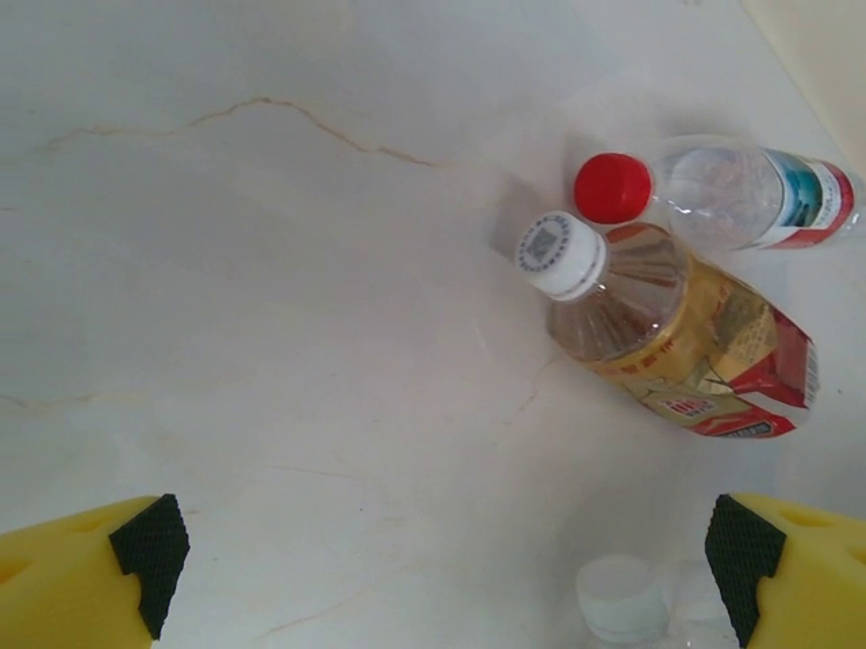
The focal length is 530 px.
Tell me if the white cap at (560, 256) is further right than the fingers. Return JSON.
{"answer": true}
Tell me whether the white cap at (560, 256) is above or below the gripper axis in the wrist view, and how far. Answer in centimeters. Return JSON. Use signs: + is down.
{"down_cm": -1.1}
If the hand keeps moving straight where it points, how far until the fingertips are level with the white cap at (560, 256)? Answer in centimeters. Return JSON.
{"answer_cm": 11.3}
